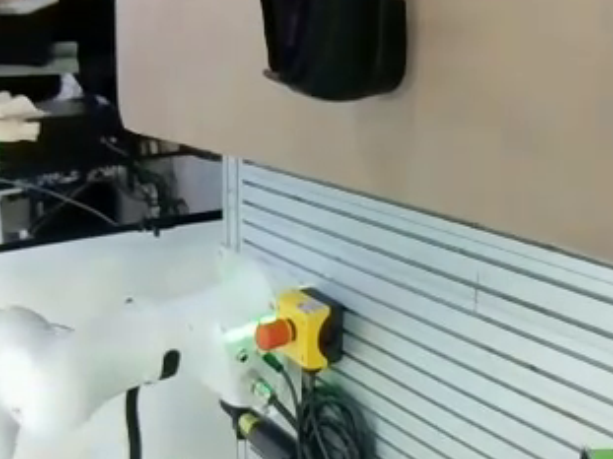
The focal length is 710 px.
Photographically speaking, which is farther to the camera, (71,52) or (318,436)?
(71,52)

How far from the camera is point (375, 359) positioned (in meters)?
0.844

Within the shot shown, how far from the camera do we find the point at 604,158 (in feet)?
1.317

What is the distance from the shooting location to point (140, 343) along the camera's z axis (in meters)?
0.901

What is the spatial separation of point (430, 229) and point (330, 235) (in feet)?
0.592

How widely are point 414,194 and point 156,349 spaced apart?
0.495 metres

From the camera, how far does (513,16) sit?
1.445 ft

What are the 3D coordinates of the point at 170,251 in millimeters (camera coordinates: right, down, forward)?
(-248, 38, 1286)

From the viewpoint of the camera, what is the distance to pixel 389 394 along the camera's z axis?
835 millimetres

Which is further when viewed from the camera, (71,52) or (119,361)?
(71,52)

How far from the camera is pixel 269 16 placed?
0.518m

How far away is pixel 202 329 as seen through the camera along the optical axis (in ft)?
3.077

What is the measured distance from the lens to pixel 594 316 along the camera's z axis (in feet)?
1.895

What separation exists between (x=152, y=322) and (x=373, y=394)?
30.5 centimetres

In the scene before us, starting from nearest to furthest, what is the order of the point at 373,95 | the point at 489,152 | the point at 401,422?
1. the point at 489,152
2. the point at 373,95
3. the point at 401,422

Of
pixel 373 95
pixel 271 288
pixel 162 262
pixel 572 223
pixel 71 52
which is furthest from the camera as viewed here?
pixel 71 52

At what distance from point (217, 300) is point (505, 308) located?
1.422 feet

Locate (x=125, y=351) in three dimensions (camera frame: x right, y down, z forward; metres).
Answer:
(-0.233, 0.153, 0.883)

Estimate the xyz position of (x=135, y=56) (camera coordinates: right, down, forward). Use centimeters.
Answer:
(-24.5, -24.6, 97.8)

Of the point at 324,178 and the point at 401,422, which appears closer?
the point at 324,178

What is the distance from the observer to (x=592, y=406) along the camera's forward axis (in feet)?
1.933

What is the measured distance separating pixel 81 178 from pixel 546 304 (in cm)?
323.2

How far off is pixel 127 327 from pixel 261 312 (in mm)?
184
